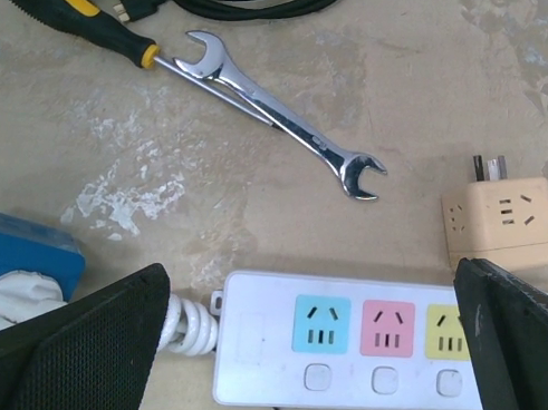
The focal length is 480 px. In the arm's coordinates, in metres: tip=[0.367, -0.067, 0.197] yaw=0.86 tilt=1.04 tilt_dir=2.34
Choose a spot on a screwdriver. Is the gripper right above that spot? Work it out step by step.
Screwdriver: pixel (50, 2)
Where the gripper would land: (293, 272)
Error right in the picture ≈ -0.156 m
Error up in the picture ≈ 0.166 m
Picture right, in the arm's axes = (cos(yaw), sin(yaw)) = (cos(0.86), sin(0.86)) = (0.652, 0.758)
Picture up, in the arm's axes = (-sin(yaw), cos(yaw)) = (-0.758, 0.652)
Move = error right * picture right + error up * picture up = -0.156 * (0.652, 0.758) + 0.166 * (-0.758, 0.652) = (-0.228, -0.010) m
Target = tip + move = (0.367, -0.067) + (-0.228, -0.010) = (0.139, -0.077) m
Distance to move = sqrt((-0.228)^2 + (-0.010)^2) = 0.228 m
Lined up (within 0.02 m)? 0.228 >= 0.02, so no
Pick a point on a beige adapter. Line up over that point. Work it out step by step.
Beige adapter: pixel (497, 212)
Where the gripper would land: (293, 272)
Error right in the picture ≈ 0.121 m
Error up in the picture ≈ 0.037 m
Picture right, in the arm's axes = (cos(yaw), sin(yaw)) = (cos(0.86), sin(0.86)) = (0.652, 0.758)
Picture up, in the arm's axes = (-sin(yaw), cos(yaw)) = (-0.758, 0.652)
Move = error right * picture right + error up * picture up = 0.121 * (0.652, 0.758) + 0.037 * (-0.758, 0.652) = (0.051, 0.116) m
Target = tip + move = (0.367, -0.067) + (0.051, 0.116) = (0.418, 0.049) m
Distance to move = sqrt(0.051^2 + 0.116^2) = 0.127 m
Lined up to begin with (within 0.02 m)? 0.127 >= 0.02, so no
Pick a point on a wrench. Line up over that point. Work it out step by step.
Wrench: pixel (214, 67)
Where the gripper would land: (293, 272)
Error right in the picture ≈ -0.056 m
Error up in the picture ≈ 0.139 m
Picture right, in the arm's axes = (cos(yaw), sin(yaw)) = (cos(0.86), sin(0.86)) = (0.652, 0.758)
Picture up, in the arm's axes = (-sin(yaw), cos(yaw)) = (-0.758, 0.652)
Move = error right * picture right + error up * picture up = -0.056 * (0.652, 0.758) + 0.139 * (-0.758, 0.652) = (-0.142, 0.048) m
Target = tip + move = (0.367, -0.067) + (-0.142, 0.048) = (0.225, -0.019) m
Distance to move = sqrt((-0.142)^2 + 0.048^2) = 0.150 m
Lined up to begin with (within 0.02 m)? 0.150 >= 0.02, so no
